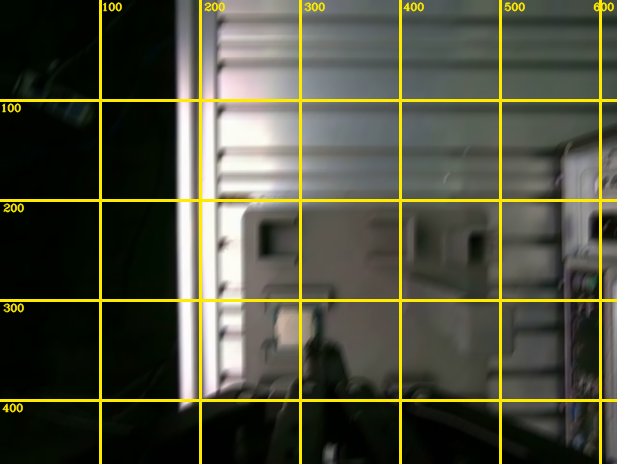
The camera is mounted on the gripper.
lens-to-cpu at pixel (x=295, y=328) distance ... 12.7 in.
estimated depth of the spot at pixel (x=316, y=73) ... 13.5 in.
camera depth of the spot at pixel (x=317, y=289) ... 12.9 in.
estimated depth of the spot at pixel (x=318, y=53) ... 13.5 in.
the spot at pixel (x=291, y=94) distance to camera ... 13.5 in.
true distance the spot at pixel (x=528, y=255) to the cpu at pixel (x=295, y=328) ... 8.7 in.
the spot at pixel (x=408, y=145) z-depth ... 13.5 in.
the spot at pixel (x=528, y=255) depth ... 13.6 in.
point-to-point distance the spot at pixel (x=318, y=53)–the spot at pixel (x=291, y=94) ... 1.7 in.
